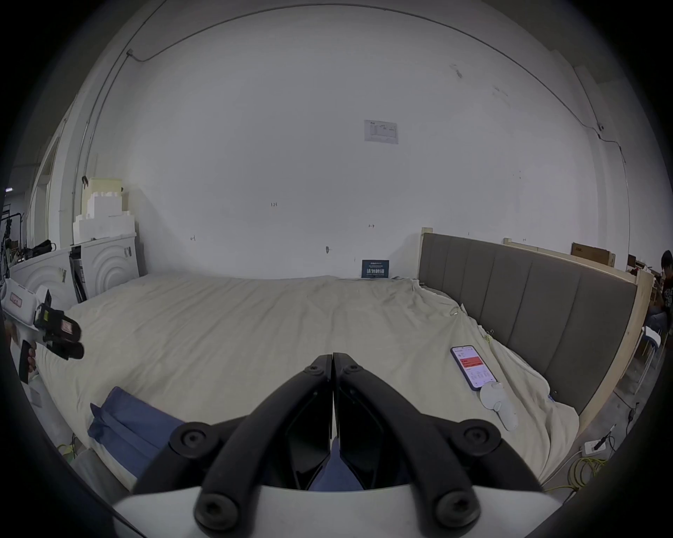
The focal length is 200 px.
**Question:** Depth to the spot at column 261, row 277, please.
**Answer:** 126.0 cm

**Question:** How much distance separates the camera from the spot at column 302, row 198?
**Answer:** 116.1 cm

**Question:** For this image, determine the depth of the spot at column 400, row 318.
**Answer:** 67.9 cm

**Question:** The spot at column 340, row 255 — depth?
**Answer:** 124.7 cm

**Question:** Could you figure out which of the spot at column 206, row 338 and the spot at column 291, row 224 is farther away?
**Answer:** The spot at column 291, row 224

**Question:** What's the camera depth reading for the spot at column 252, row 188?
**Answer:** 113.0 cm

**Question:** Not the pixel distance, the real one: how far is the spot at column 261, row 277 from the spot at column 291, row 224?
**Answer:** 40.2 cm

